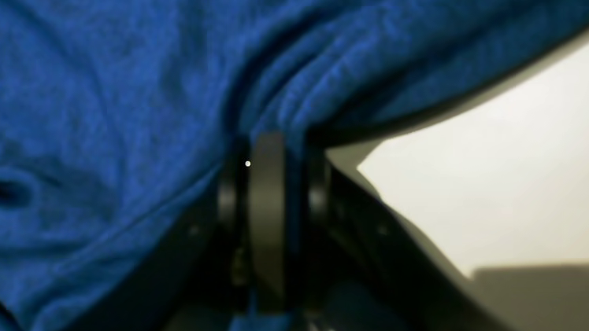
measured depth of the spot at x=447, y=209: 107 mm
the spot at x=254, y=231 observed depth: 90 mm
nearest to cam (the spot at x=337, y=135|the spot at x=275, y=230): the spot at x=275, y=230
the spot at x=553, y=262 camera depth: 98 mm
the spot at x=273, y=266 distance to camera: 91 mm
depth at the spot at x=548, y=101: 97 mm
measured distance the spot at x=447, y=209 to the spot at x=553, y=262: 27 mm
